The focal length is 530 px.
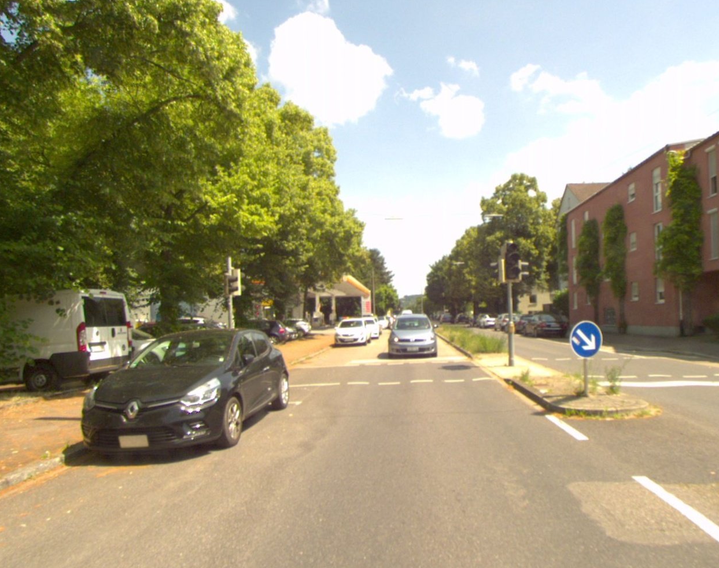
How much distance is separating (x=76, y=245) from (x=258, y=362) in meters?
5.92

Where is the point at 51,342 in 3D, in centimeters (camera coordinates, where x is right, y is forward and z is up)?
(-629, 1137, -124)

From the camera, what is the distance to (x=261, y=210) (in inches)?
699

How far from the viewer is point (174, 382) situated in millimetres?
6597

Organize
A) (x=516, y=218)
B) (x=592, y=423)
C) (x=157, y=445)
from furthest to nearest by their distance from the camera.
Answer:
1. (x=516, y=218)
2. (x=592, y=423)
3. (x=157, y=445)

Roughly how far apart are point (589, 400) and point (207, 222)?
47.5ft

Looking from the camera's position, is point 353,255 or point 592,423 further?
point 353,255

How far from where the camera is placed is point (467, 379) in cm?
1305

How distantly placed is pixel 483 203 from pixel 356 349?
38.4 m

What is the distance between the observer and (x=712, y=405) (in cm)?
853

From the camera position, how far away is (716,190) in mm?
22757

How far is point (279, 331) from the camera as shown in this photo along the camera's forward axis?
29.1m

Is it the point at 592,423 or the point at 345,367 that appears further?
the point at 345,367

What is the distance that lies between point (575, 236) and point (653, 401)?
32103 mm

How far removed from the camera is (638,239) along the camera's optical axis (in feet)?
92.1

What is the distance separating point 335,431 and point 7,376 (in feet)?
24.3

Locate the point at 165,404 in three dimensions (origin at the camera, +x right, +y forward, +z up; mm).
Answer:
(-2119, 5956, -1344)

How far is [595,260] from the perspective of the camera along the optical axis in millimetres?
33960

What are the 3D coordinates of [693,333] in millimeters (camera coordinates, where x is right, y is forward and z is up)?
(15747, 23378, -2322)

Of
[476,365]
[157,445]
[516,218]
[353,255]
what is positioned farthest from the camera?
[516,218]

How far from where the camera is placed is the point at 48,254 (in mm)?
10507

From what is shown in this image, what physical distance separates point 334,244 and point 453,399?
1104 inches

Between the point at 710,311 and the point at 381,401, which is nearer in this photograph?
the point at 381,401
